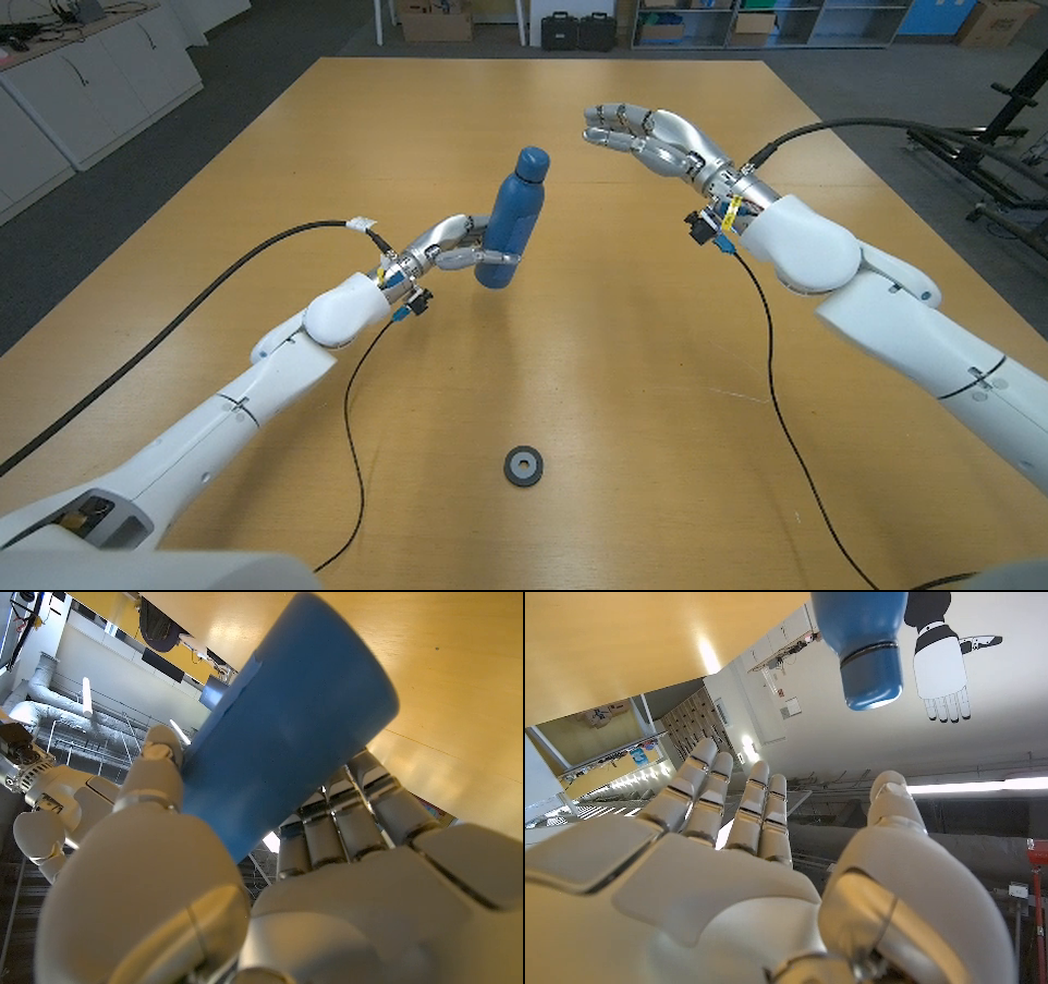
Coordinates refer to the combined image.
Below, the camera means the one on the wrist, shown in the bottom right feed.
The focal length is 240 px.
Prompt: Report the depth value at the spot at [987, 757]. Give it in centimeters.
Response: 357.3

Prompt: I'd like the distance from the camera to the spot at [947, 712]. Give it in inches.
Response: 137.7

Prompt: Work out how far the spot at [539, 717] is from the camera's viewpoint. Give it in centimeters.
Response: 95.8

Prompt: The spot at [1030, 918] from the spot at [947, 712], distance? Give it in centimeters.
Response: 245.5

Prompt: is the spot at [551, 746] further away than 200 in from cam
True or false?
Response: False.

